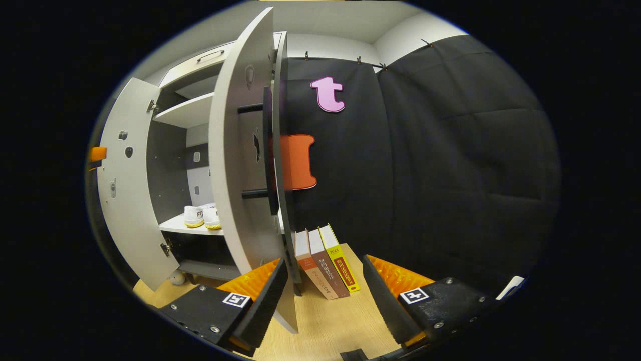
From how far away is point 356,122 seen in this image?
83.7cm

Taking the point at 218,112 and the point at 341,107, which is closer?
the point at 218,112

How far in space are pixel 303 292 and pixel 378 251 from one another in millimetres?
649

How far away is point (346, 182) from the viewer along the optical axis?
34.40 inches

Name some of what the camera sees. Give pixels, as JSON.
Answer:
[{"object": "wood-look floor", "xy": [330, 321]}]

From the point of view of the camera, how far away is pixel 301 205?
2.835ft

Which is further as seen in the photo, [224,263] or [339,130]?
[339,130]

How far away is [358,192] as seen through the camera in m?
0.884

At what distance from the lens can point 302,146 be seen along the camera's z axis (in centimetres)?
82.3

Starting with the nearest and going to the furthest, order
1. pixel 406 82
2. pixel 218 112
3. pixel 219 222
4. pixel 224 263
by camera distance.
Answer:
pixel 218 112 < pixel 219 222 < pixel 224 263 < pixel 406 82

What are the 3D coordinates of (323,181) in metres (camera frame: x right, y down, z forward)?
(0.014, -0.017, 0.862)

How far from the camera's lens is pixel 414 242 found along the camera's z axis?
75.0 centimetres

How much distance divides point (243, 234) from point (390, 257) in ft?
3.542

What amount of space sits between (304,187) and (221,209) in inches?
29.12

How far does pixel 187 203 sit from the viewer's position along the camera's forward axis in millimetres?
561

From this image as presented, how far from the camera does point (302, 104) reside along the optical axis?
792mm

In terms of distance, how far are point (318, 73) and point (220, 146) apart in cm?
102.2

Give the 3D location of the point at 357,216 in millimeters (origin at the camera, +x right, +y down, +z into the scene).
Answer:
(216, 212, 902)
